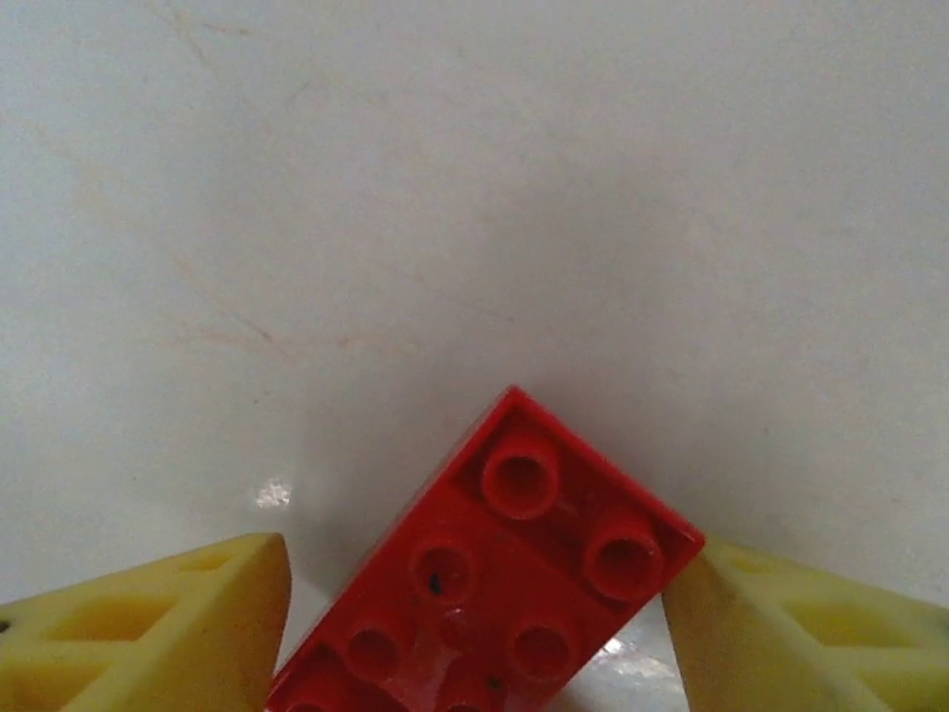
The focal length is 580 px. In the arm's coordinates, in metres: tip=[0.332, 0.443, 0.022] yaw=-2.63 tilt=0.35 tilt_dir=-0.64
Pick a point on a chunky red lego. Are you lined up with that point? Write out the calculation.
Chunky red lego: pixel (531, 548)
Going straight down, the gripper lands at: (480, 564)
Gap right in the image ≈ 0.009 m
Gap up in the image ≈ 0.011 m
Image right, in the arm's axes = (cos(yaw), sin(yaw)) = (cos(-2.63), sin(-2.63)) = (-0.872, -0.490)
Image up, in the arm's axes = (-sin(yaw), cos(yaw)) = (0.490, -0.872)
Move = gap right × image right + gap up × image up = 0.009 × (-0.872, -0.490) + 0.011 × (0.490, -0.872) = (-0.002, -0.014) m
New position = tip + move = (0.332, 0.443) + (-0.002, -0.014) = (0.330, 0.429) m
Length of the move = √((-0.002)² + (-0.014)²) = 0.014 m
Lined up (within 0.02 m)? 0.014 < 0.02, so yes
